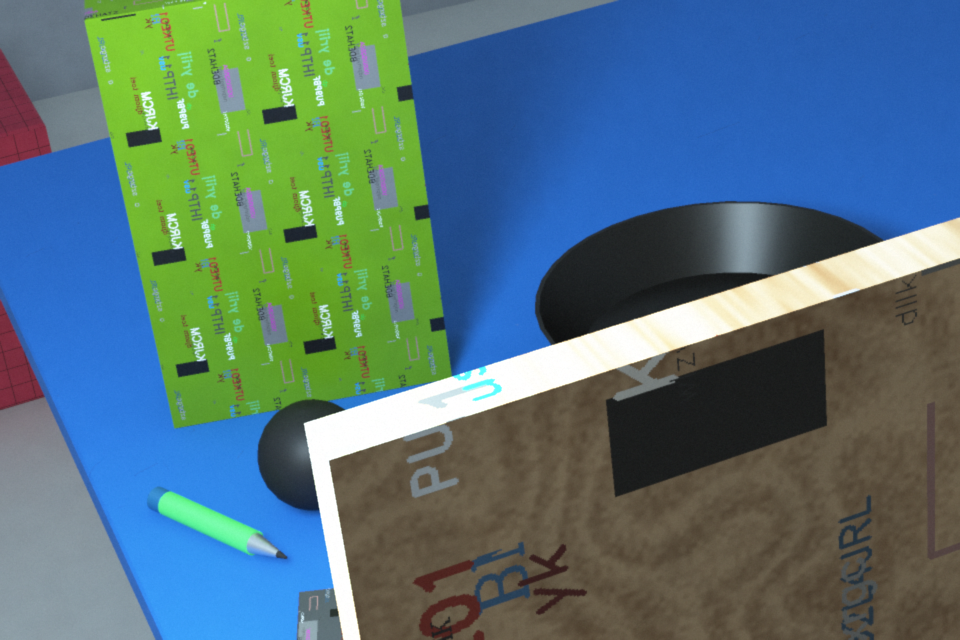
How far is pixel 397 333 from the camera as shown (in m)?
1.393

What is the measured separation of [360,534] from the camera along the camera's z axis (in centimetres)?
58.4

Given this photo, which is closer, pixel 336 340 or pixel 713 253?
pixel 336 340

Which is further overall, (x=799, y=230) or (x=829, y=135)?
(x=829, y=135)

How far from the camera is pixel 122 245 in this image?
1.628 m

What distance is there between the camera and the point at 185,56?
1.275 m

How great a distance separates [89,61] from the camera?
12.838 ft

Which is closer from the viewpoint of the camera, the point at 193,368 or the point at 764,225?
the point at 193,368

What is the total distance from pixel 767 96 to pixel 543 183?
0.701ft

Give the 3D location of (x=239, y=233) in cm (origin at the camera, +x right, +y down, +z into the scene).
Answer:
(-14.9, -5.4, 133.9)

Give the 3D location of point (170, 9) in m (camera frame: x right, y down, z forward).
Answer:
(-0.180, -0.181, 1.259)

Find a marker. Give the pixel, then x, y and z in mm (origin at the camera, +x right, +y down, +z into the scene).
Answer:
[211,523], at (-160, 121, 1285)

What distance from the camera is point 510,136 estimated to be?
1.713m

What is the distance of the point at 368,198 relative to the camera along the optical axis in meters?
1.341

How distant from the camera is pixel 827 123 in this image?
1.672 m

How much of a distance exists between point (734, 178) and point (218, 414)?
44.9cm

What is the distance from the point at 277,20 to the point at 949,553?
0.700 metres

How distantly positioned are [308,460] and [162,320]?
0.160 metres
